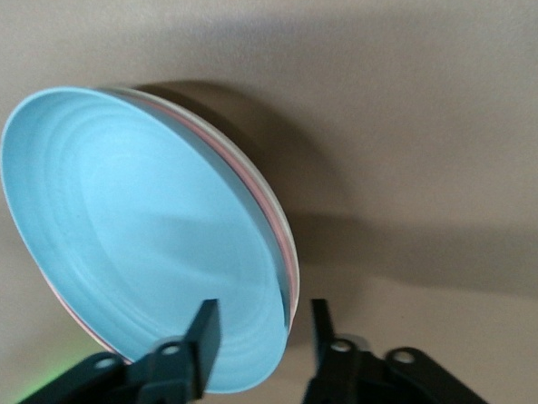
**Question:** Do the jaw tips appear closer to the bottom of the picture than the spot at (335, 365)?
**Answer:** No.

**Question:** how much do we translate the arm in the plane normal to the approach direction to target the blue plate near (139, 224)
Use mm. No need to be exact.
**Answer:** Left by 81 mm, up by 30 mm.

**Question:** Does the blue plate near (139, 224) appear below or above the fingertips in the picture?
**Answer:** Above.

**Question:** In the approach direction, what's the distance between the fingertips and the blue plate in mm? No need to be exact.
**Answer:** 57 mm.

